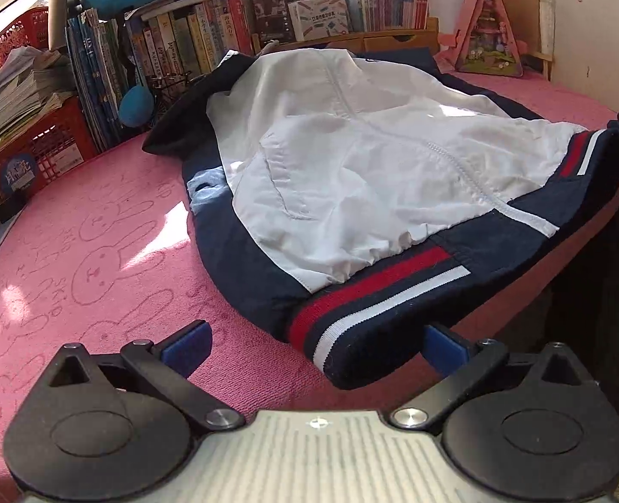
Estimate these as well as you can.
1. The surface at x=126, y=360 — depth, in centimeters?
8.1
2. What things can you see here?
A jacket, a pink cover, books, a red basket, papers, a pink toy house and a gripper.
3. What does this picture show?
It shows a gripper in front of a white and navy jacket laid on a pink surface, with books behind it.
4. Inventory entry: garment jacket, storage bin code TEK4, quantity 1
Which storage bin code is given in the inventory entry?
The storage bin code is TEK4.
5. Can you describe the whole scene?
A white and navy jacket with red and white stripes is spread out on a pink surface that has rabbit outlines on it. Behind it are rows of books, a red basket holding papers and a pink toy house. The dark jaws of a gripper show at the bottom of the view.
